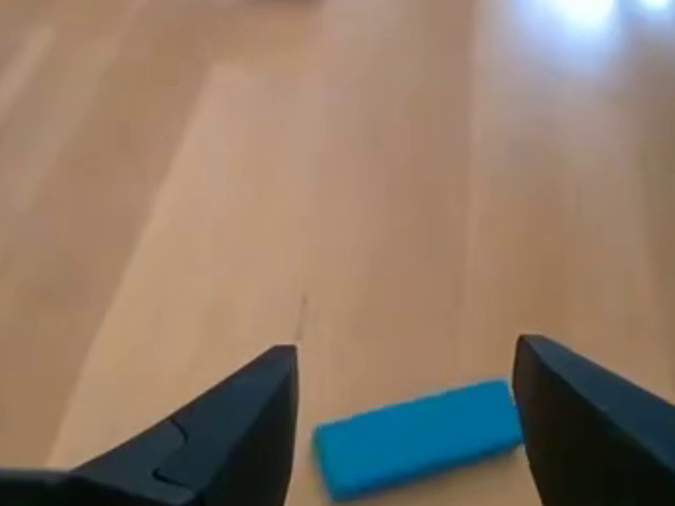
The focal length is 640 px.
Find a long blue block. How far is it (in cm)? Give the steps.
Position in the image: (402, 442)
Edge pixels: (406, 403), (428, 474)
Span in pixels = √((428 - 406)² + (474 - 403)²) = 74 px
Actual span ≈ 2.6 cm
Depth = focal length × actual span / span in pixels = 640 × 2.6 / 74 = 22.5 cm
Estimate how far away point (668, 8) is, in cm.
44.0
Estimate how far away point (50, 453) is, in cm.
21.5
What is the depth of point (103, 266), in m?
0.258
